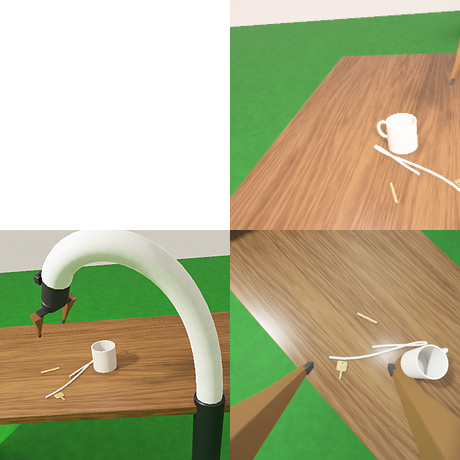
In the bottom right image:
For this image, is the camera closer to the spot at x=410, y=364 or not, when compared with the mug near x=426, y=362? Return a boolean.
true

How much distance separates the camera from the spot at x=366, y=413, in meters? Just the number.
0.354

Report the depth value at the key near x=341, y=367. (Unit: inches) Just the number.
14.8

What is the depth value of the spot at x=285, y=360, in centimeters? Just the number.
116.5

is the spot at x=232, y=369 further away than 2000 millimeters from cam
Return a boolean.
false

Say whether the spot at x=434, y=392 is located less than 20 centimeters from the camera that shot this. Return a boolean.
false

